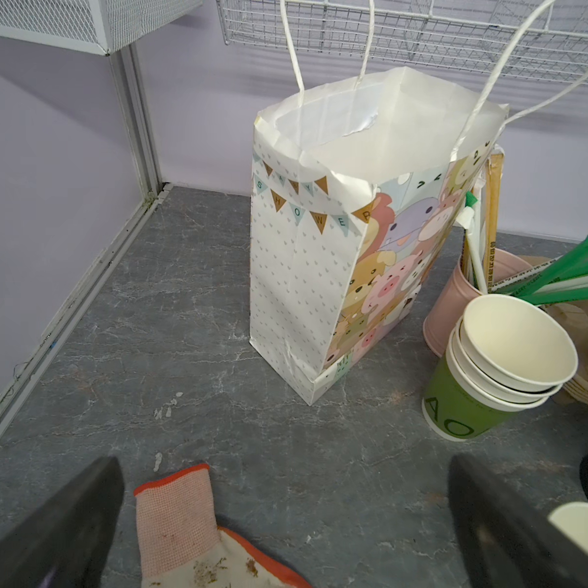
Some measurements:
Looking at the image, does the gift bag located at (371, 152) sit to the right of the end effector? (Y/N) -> Y.
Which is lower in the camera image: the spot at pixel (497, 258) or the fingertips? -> The fingertips.
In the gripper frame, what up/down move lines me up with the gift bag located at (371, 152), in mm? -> 48 millimetres up.
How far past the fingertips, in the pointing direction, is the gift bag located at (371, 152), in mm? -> 355 millimetres.
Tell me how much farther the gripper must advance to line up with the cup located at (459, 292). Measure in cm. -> 27.3 centimetres.
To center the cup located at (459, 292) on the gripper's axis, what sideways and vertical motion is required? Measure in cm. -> 21.0 centimetres to the right, then 8.6 centimetres down.
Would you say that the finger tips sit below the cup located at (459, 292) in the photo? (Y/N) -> Y.
